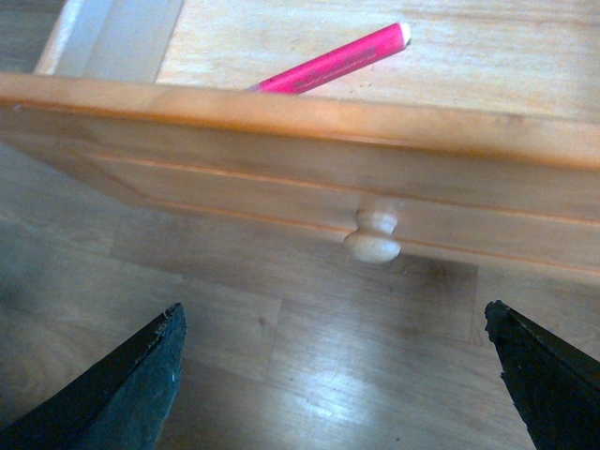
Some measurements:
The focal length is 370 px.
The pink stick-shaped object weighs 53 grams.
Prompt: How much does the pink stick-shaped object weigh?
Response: 53 grams

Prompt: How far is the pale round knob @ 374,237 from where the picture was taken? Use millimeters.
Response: 161 mm

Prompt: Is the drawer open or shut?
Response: The drawer is open.

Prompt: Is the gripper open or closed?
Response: Open

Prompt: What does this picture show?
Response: A wooden drawer with a round knob, seen from above with a pink marker-like stick inside it, wood-look flooring below and two dark gripper fingers at the bottom corners.

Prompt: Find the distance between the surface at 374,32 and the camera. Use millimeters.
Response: 232 mm

